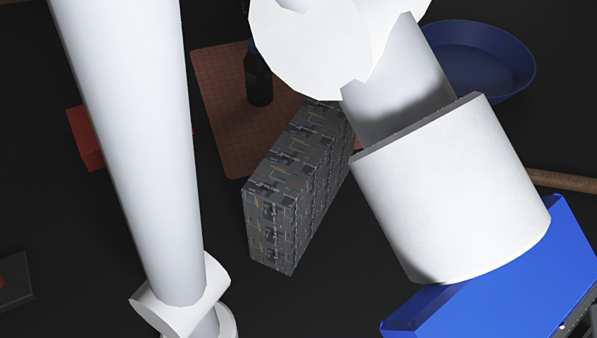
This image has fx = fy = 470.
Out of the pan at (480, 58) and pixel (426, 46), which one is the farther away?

the pan at (480, 58)

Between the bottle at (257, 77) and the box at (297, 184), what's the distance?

0.323 m

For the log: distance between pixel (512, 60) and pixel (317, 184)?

0.567 m

